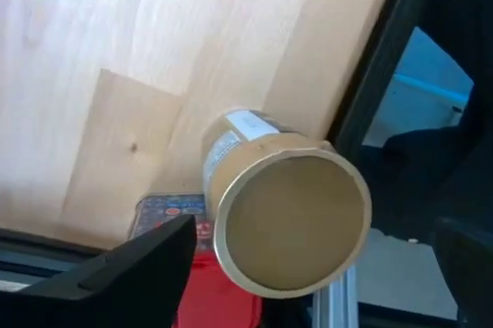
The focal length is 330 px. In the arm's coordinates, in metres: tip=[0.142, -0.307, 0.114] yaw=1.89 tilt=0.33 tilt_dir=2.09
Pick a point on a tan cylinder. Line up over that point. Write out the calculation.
Tan cylinder: at (287, 196)
Going straight down, the gripper lands at: (293, 217)
Error right in the picture ≈ -0.003 m
Error up in the picture ≈ 0.008 m
Picture right, in the arm's axes = (cos(yaw), sin(yaw)) = (cos(1.89), sin(1.89)) = (-0.314, 0.949)
Picture up, in the arm's axes = (-sin(yaw), cos(yaw)) = (-0.949, -0.314)
Move = error right × picture right + error up × picture up = -0.003 × (-0.314, 0.949) + 0.008 × (-0.949, -0.314) = (-0.007, -0.005) m
Goal = tip + move = (0.142, -0.307) + (-0.007, -0.005) = (0.135, -0.312) m
Length of the move = √((-0.007)² + (-0.005)²) = 0.009 m
Lined up to begin with (within 0.02 m)? 0.009 < 0.02, so yes
